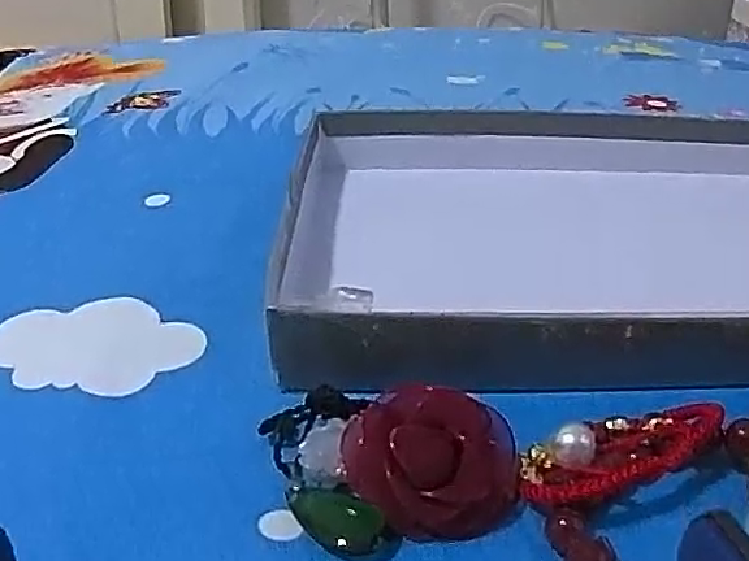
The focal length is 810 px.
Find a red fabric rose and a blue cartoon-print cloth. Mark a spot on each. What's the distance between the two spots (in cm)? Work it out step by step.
Red fabric rose: pixel (433, 456), depth ≈ 20.5 cm
Blue cartoon-print cloth: pixel (37, 344), depth ≈ 29.0 cm
Offset across the image ≈ 14.3 cm
Depth offset = 29.0 - 20.5 = 8.5 cm
Total distance = sqrt(offset across the image^2 + depth offset^2) = sqrt(14.3^2 + 8.5^2) = 16.6 cm
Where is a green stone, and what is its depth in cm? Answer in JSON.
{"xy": [340, 521], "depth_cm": 20.7}
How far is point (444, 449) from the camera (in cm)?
20.6
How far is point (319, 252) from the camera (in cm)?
32.6
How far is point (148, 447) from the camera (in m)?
0.243
